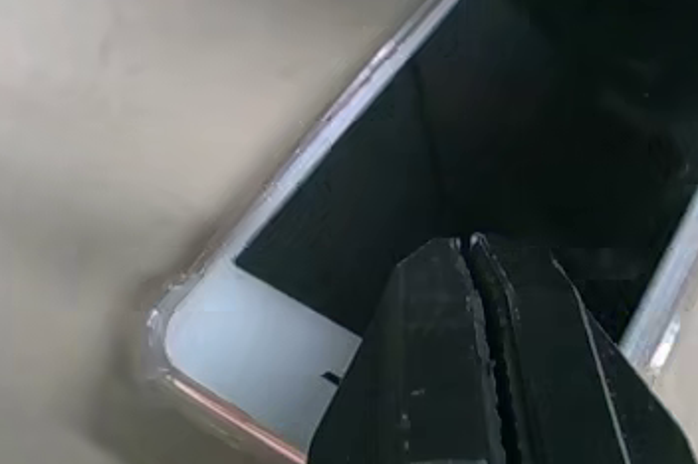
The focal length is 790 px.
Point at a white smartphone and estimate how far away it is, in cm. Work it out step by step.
Location: (538, 48)
Edge pixels: (363, 69), (673, 341)
Span in pixels = sqrt((673 - 363)^2 + (341 - 69)^2) = 412 px
Physical span ≈ 6.5 cm
Depth = focal length * physical span / span in pixels = 790 * 6.5 / 412 = 12.5 cm
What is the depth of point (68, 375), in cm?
10.2
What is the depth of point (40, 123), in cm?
12.1
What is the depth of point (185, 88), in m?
0.127
